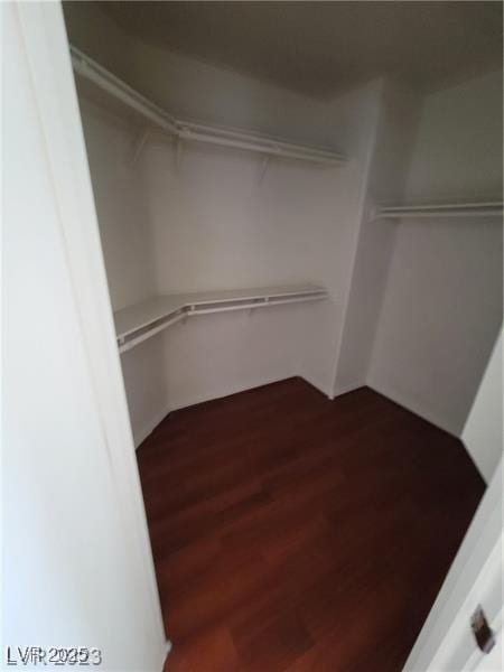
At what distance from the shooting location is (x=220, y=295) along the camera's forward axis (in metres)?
2.07

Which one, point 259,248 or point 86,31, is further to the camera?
point 259,248

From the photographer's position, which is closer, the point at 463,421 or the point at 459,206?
the point at 459,206

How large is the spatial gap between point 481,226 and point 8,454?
266 centimetres

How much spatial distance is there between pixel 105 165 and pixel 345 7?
4.44 feet

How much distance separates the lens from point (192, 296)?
6.59ft

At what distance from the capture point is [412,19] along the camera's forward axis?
1309mm

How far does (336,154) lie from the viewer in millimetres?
2053

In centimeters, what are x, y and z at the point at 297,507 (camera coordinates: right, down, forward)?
(26, 100, 157)

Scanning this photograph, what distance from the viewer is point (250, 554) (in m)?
1.33

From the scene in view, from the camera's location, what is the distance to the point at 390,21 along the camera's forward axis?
4.35 feet

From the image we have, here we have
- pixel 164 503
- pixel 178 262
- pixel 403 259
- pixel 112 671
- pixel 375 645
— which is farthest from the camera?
pixel 403 259

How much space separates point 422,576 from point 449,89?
9.83ft

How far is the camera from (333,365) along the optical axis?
2.53 meters

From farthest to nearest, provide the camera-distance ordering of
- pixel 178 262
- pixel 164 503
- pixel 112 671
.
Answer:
pixel 178 262
pixel 164 503
pixel 112 671

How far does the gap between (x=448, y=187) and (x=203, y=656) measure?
301cm

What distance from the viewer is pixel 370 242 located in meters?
2.22

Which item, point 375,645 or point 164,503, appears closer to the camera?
point 375,645

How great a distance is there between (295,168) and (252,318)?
1.27 m

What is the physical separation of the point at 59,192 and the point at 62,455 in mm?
467

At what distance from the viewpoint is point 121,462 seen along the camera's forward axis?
643 mm

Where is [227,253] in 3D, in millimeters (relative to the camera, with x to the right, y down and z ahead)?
(-190, -648, 2125)

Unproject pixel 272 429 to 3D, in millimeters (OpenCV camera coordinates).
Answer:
(168, 757, 2184)
